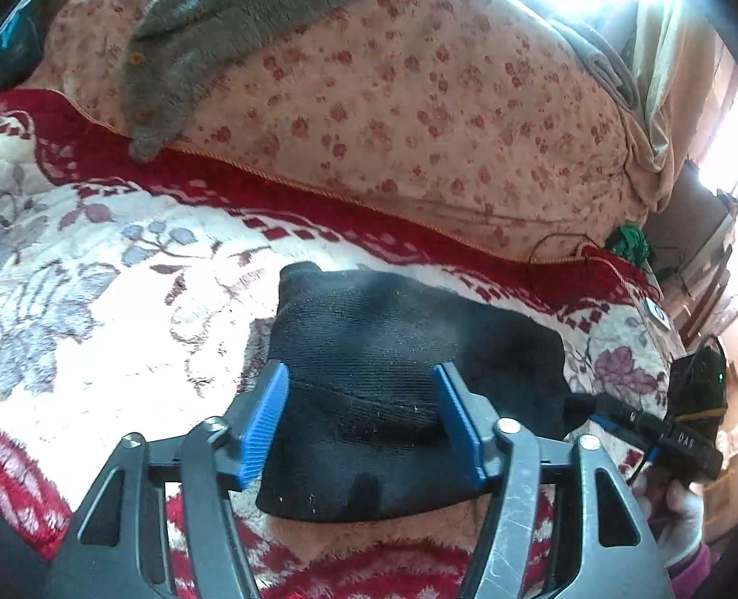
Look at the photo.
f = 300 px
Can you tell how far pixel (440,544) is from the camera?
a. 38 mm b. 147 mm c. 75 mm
b. 147 mm
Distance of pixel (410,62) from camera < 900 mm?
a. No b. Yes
b. Yes
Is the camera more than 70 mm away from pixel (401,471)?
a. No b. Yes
b. Yes
